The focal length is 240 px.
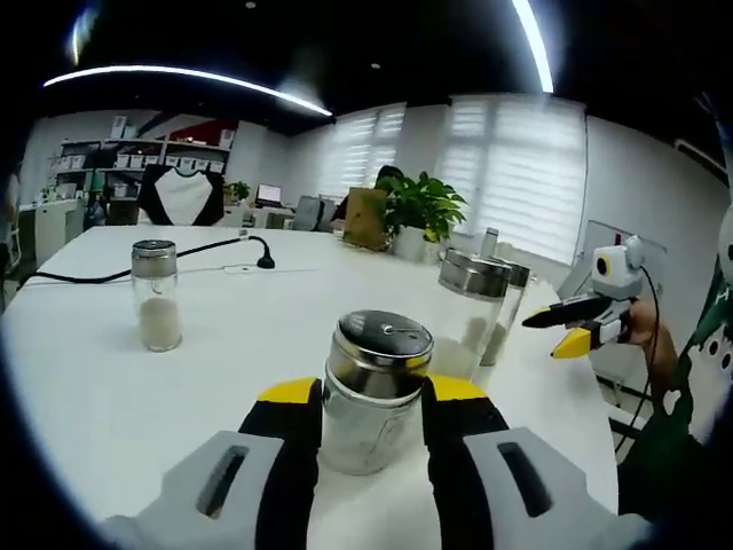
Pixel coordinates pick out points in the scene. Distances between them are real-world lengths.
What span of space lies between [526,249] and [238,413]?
244.3 cm

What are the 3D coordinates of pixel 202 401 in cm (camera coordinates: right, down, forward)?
(-11.7, 8.7, 11.5)

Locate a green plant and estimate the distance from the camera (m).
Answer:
[422, 206], 0.880 m

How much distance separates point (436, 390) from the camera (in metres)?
0.091

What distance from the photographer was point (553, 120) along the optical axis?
62.57 inches

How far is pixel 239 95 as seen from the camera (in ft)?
10.283

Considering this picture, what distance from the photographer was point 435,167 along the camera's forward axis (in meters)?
2.551

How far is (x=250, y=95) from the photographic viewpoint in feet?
10.482

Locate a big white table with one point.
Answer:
(103, 378)

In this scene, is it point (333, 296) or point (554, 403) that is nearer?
point (554, 403)

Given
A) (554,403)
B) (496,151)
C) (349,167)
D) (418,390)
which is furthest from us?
(349,167)

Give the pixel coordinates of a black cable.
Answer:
(107, 279)

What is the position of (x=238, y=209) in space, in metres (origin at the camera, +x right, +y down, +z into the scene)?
(-1.527, -0.713, 2.352)

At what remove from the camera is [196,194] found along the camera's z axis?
0.860m

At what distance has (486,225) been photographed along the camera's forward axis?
224.1cm

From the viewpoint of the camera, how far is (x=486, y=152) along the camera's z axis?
2.155m

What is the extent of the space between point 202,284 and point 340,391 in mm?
316

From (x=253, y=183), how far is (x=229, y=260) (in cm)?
473.3

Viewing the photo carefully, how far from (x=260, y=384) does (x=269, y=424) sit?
0.108 m

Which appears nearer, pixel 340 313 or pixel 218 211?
pixel 340 313
